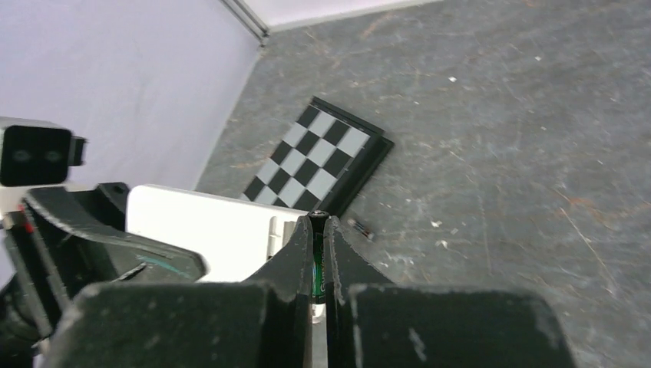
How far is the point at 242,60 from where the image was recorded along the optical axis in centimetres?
80.8

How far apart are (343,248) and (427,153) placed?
1.137 ft

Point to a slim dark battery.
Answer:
(316, 264)

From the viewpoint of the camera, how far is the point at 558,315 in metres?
0.290

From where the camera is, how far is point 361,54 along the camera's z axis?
563 millimetres

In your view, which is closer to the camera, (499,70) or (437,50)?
(499,70)

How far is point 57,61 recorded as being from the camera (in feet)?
1.784

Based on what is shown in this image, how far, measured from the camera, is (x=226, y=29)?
764mm

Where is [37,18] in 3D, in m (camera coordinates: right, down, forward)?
(-0.449, -0.262, 0.517)

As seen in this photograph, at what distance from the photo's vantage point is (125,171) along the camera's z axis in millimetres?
651

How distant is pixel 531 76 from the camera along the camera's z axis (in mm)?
387

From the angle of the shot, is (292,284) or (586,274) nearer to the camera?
(292,284)

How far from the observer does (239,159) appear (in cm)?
63.8

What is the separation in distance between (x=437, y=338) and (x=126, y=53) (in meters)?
0.746

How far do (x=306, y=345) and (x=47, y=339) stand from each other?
204mm

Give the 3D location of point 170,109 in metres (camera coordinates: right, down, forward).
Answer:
(-0.324, -0.160, 0.696)

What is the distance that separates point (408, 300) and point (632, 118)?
41.1 cm

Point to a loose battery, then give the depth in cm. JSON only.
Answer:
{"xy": [361, 228], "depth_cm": 43.0}

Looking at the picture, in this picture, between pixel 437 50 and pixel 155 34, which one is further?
pixel 155 34
